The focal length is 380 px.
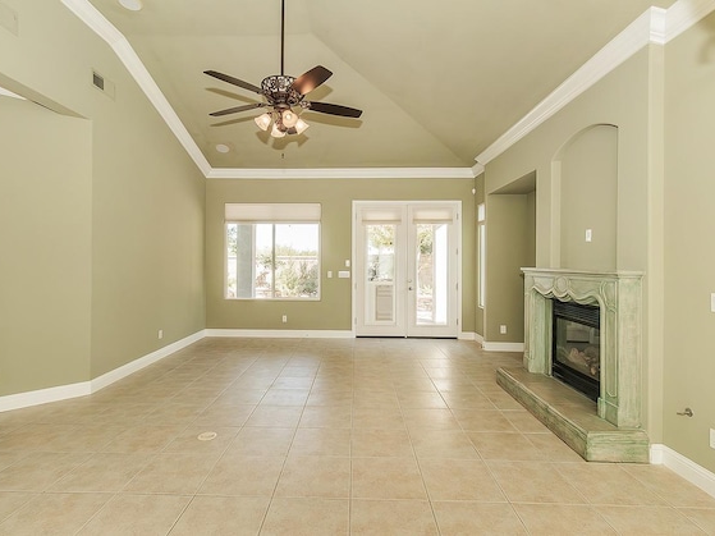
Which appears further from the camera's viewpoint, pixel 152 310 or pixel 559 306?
pixel 152 310

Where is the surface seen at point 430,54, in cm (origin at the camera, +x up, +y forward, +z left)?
(217, 382, -74)

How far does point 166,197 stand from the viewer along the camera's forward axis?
542 centimetres

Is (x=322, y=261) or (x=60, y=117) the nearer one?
(x=60, y=117)

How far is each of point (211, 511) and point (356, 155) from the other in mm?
5520

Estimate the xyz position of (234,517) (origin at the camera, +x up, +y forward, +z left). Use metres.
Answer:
(-1.35, 2.02, 0.67)

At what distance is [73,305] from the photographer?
3.74 metres

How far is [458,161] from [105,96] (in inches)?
203

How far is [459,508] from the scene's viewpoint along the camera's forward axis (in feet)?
6.99

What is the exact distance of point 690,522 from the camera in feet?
6.74

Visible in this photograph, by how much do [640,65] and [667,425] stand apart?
2.51 metres

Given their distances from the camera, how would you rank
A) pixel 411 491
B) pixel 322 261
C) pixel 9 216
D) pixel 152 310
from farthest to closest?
pixel 322 261 → pixel 152 310 → pixel 9 216 → pixel 411 491

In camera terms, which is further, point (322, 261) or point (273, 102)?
point (322, 261)

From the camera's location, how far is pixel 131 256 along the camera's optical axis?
4.55 metres

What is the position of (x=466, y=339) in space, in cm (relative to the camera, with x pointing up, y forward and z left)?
(-128, 676, -194)

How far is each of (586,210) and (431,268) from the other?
344cm

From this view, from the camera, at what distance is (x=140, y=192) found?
15.5 ft

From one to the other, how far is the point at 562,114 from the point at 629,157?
1.19m

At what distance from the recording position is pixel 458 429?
3.16 metres

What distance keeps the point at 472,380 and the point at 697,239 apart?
2689mm

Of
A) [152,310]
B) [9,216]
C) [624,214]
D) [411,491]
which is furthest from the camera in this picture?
[152,310]

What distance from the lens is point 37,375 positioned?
360cm

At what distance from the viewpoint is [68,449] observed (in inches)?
107
